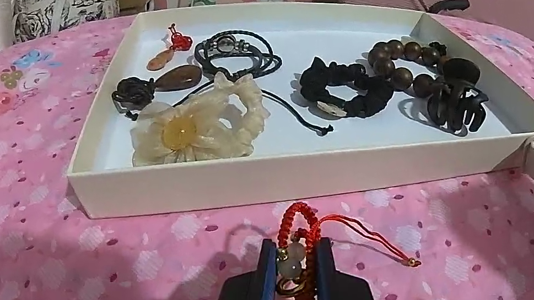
1. How broad is the black scrunchie seen at [317, 77]?
Maybe 6.3 centimeters.
2. What's the depth to the white tray?
The white tray sits about 17.0 centimeters away.
3. Say how far the black scrunchie seen at [317, 77] is from the white tray seen at [394, 147].
roughly 10.5 centimeters
4. Looking at this photo, what's the depth of the black scrunchie seen at [317, 77]?
The camera is 25.1 centimeters from the black scrunchie seen at [317, 77].
